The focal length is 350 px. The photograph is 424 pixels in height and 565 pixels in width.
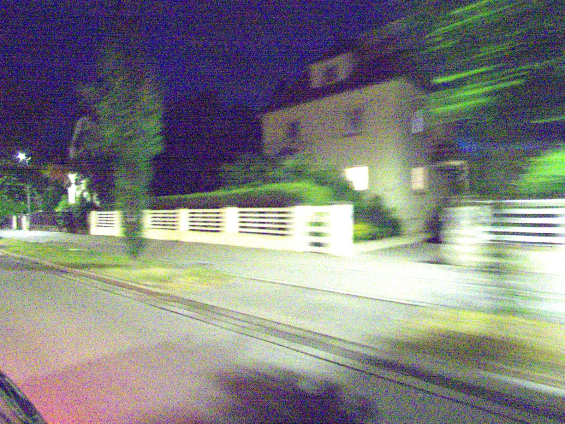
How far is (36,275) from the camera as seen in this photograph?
9310 millimetres

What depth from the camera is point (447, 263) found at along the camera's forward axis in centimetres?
838

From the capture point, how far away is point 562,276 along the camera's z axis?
250 inches

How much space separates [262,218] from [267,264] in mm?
3236

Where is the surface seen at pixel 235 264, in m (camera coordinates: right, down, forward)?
(-1.22, 1.32, 9.23)

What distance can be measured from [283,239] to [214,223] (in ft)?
13.7

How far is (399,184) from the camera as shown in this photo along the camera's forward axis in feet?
53.3

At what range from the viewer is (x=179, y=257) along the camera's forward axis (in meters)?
10.9

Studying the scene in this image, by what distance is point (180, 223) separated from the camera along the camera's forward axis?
15.0 metres

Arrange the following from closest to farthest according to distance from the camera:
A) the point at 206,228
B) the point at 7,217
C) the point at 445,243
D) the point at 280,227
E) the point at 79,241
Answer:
1. the point at 280,227
2. the point at 445,243
3. the point at 206,228
4. the point at 79,241
5. the point at 7,217

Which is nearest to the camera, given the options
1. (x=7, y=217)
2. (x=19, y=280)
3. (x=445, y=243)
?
(x=19, y=280)

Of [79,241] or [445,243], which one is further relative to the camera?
[79,241]

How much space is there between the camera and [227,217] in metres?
13.0

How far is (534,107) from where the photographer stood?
3.20 meters

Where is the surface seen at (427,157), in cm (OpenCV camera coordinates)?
(784, -289, 1892)

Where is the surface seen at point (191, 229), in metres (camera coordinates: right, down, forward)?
(-3.80, 0.71, 14.73)

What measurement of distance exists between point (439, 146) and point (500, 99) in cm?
1770

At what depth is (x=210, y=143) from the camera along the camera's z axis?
21.2m

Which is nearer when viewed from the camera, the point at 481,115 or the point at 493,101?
the point at 493,101

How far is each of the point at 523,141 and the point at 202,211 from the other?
12.2m

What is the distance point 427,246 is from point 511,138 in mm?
9047

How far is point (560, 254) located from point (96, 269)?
10387mm

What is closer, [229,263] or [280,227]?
[229,263]
